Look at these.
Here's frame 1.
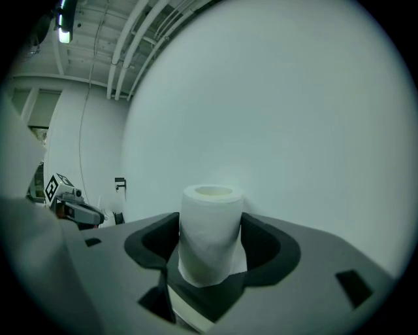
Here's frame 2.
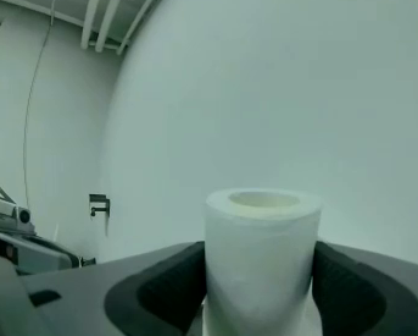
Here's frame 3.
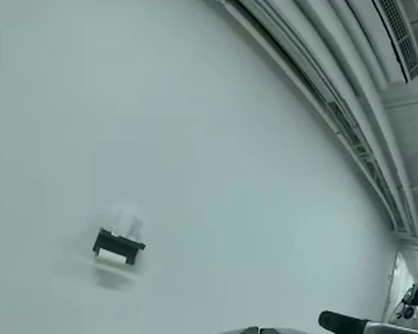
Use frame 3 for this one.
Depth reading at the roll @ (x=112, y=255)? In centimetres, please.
69.5 centimeters
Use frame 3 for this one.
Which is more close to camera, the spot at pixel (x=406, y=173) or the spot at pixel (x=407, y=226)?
the spot at pixel (x=406, y=173)
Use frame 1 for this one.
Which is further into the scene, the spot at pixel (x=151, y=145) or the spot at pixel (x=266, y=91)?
the spot at pixel (x=151, y=145)
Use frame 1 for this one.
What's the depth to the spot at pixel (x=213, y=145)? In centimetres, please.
15.5 centimeters
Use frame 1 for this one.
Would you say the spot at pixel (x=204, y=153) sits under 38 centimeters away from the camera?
yes
